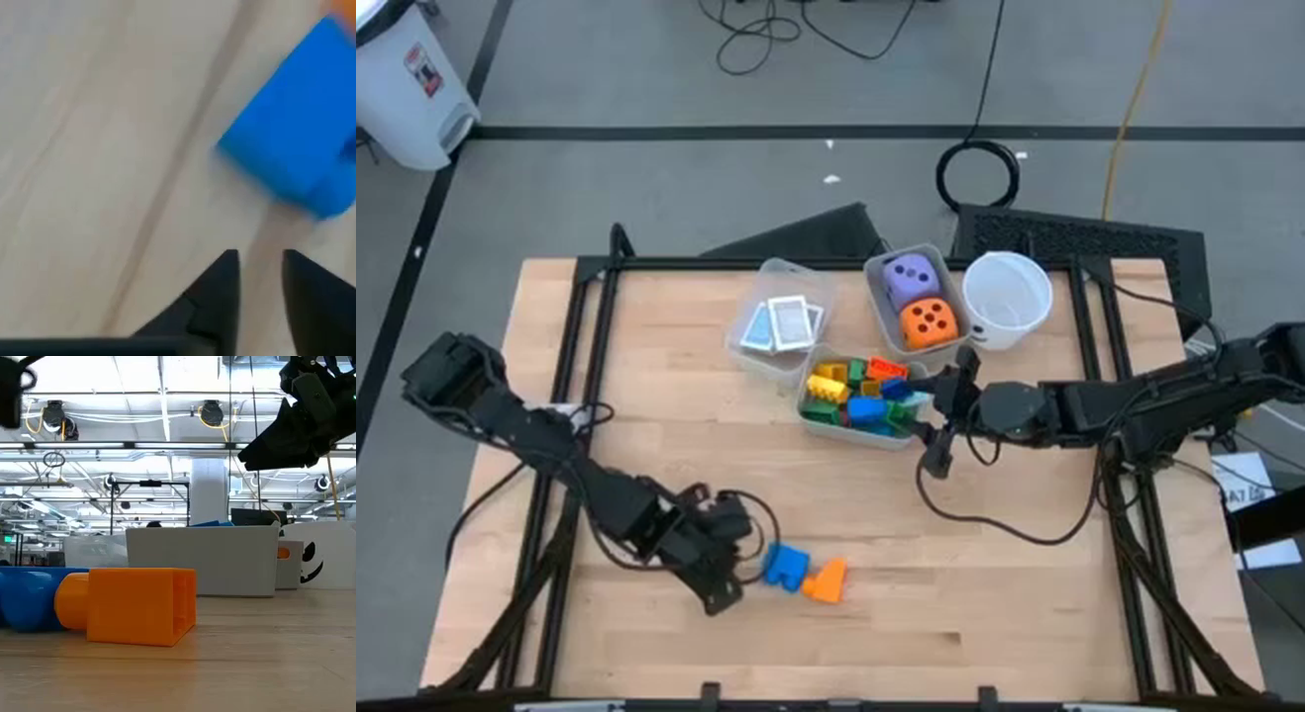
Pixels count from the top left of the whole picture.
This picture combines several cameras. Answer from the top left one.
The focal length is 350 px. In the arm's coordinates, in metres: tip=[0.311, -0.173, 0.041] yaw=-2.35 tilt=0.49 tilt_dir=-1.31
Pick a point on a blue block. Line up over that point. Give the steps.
Blue block: at (309, 123)
Where the gripper would land: (218, 249)
Error right in the image ≈ 0.029 m
Error up in the image ≈ 0.049 m
Image right, in the arm's axes = (cos(yaw), sin(yaw)) = (cos(-2.35), sin(-2.35)) = (-0.703, -0.711)
Image up, in the arm's axes = (-sin(yaw), cos(yaw)) = (0.711, -0.703)
Move = error right × image right + error up × image up = 0.029 × (-0.703, -0.711) + 0.049 × (0.711, -0.703) = (0.014, -0.055) m
Goal = tip + move = (0.311, -0.173) + (0.014, -0.055) = (0.325, -0.228) m
Length of the move = √(0.014² + (-0.055)²) = 0.057 m
Already lined up (within 0.02 m)? 0.057 ≥ 0.02, so no
